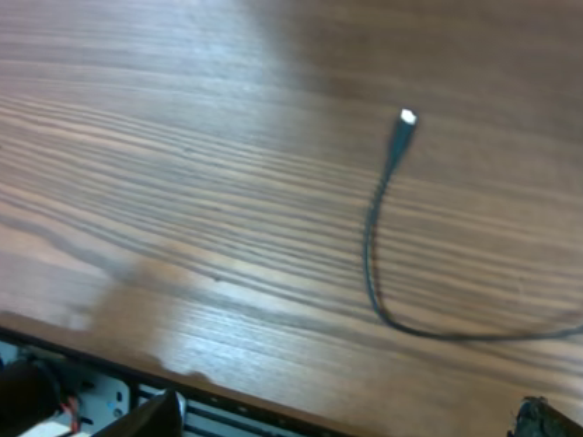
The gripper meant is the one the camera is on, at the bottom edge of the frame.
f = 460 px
the charger seen at (404, 121) in-plane TCP correction: right: 39 mm, up: 20 mm
fingertip advance needed to reach the charger seen at (404, 121): 265 mm
